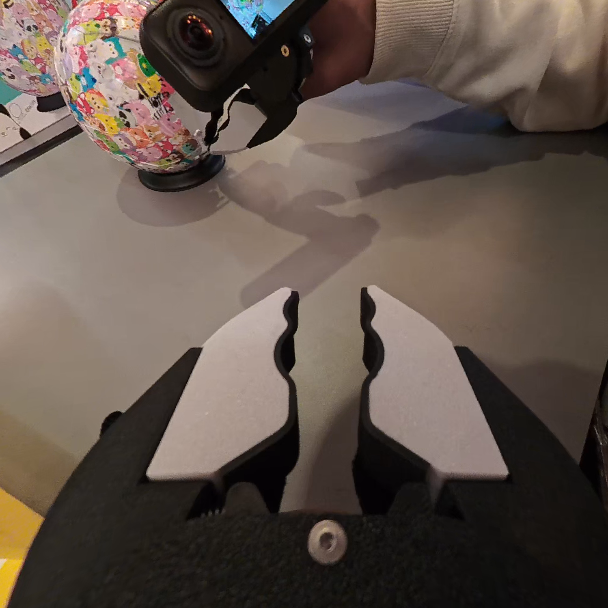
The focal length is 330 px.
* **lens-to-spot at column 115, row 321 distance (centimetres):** 26.4
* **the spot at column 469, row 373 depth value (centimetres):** 8.0
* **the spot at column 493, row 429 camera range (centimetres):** 6.6
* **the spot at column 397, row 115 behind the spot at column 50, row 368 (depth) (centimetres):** 13.6
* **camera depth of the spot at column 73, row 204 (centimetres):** 35.4
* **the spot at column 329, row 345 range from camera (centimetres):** 22.8
